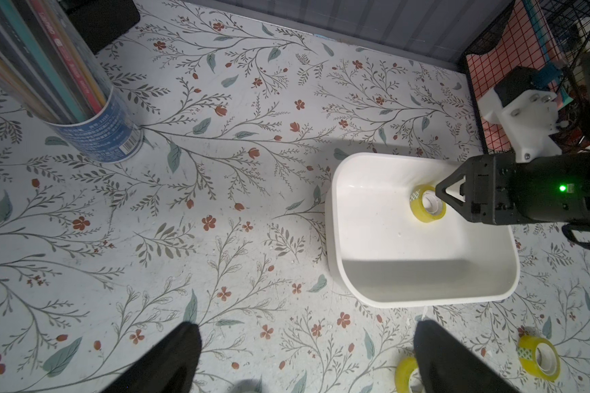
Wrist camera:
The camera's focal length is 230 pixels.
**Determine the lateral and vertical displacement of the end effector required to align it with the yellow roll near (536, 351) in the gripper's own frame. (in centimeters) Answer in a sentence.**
You'd go 33.6 centimetres to the right and 23.9 centimetres down.

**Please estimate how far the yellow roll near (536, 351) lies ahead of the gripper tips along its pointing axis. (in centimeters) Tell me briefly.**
Estimated 14.1 centimetres.

